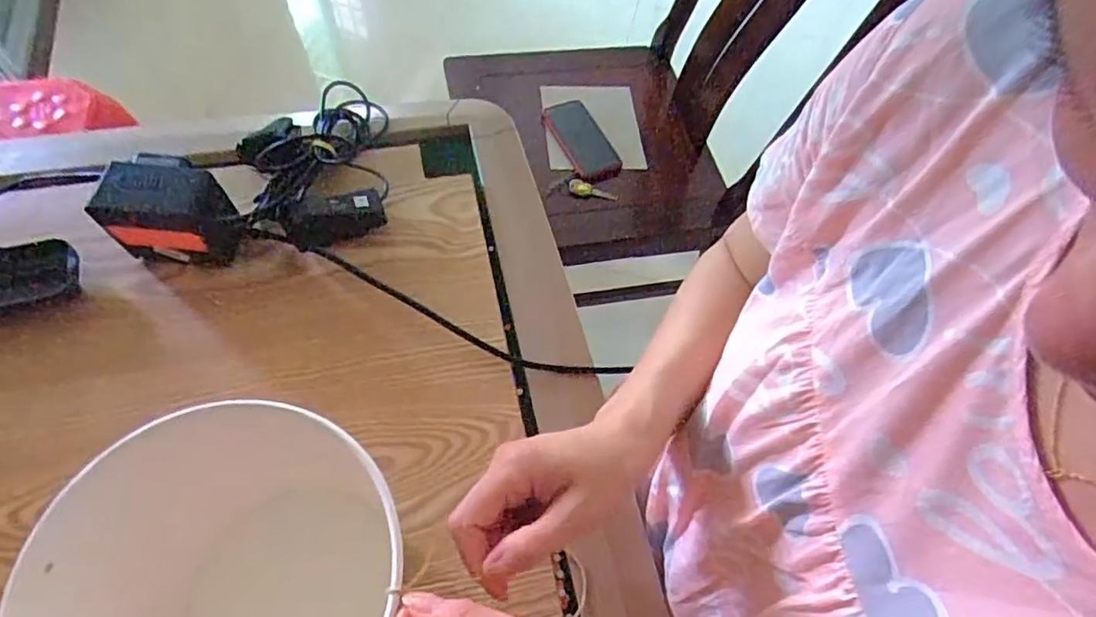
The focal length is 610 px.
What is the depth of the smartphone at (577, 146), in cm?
99.8
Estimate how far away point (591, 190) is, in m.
0.987
